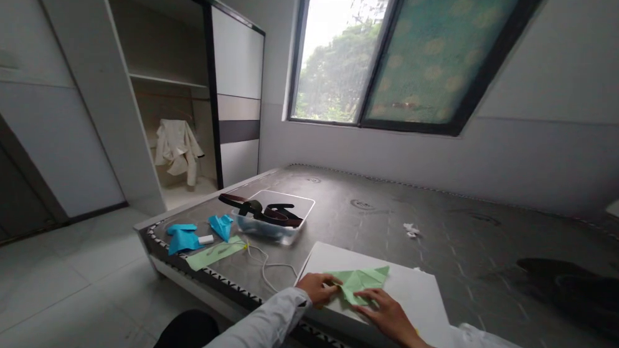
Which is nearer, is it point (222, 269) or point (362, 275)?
point (362, 275)

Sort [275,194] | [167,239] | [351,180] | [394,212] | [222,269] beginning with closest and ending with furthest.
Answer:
[222,269] → [167,239] → [275,194] → [394,212] → [351,180]

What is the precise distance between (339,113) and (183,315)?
268.7 centimetres

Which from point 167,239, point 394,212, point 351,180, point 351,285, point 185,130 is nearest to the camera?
point 351,285

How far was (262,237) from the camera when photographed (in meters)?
0.793

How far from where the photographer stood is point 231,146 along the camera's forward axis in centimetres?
164.6

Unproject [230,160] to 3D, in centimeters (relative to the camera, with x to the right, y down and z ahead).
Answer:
(-73.0, -16.4, 169.5)

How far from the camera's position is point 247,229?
796 millimetres

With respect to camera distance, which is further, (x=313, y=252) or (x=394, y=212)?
(x=394, y=212)

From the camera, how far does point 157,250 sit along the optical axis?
731mm

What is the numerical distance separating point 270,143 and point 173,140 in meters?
0.882

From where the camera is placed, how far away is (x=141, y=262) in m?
0.997

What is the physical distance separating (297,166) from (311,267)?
1450mm

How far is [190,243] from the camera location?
26.17 inches

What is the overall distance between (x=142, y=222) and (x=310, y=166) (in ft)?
4.736

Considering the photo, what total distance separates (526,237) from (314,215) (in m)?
1.027

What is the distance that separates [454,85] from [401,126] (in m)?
0.405

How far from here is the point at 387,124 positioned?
1652 millimetres

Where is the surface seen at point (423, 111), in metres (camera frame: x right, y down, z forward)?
(0.794, -0.586, 1.535)

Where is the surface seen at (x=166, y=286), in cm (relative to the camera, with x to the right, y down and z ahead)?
(-73.3, 77.0, 86.5)

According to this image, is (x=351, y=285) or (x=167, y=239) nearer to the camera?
(x=351, y=285)

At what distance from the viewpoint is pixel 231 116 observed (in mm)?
1514

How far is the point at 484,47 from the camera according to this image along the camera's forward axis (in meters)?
1.305
